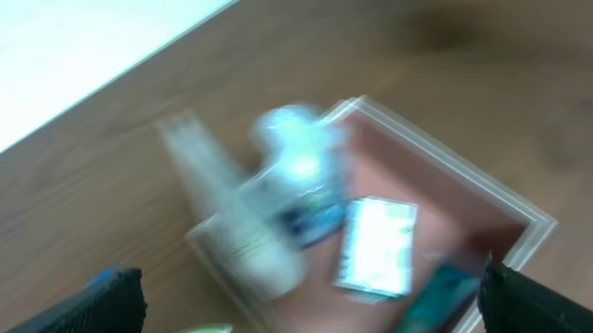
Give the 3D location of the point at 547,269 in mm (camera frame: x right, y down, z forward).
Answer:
(229, 94, 314)

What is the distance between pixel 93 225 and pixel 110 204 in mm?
30

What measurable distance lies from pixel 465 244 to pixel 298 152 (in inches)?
7.97

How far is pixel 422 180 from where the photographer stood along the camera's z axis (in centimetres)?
33.9

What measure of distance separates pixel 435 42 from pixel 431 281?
0.338 metres

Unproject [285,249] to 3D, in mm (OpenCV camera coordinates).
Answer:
(-8, 62, 266)

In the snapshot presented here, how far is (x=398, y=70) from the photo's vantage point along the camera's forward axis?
47.4cm

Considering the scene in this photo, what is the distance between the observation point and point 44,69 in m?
0.485

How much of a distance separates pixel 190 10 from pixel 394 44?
336 millimetres

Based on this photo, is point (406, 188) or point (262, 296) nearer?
point (262, 296)

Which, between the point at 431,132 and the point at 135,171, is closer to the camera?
the point at 431,132

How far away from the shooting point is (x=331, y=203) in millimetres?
309

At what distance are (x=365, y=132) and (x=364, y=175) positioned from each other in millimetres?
57

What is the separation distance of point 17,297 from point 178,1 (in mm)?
451

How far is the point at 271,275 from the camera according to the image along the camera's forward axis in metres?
0.267

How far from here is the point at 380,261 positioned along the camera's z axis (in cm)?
31.5

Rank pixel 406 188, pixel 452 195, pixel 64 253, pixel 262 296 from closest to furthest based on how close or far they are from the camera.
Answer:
pixel 452 195, pixel 262 296, pixel 406 188, pixel 64 253

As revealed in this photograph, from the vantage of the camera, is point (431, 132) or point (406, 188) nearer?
point (406, 188)

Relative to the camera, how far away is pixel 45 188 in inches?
18.23

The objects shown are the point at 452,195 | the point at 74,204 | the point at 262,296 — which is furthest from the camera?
the point at 74,204

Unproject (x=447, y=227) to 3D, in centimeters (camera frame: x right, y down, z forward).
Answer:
(15.1, 6.1, 34.8)

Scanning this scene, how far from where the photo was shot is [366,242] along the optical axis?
32.6 centimetres

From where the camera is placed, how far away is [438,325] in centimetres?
29.5
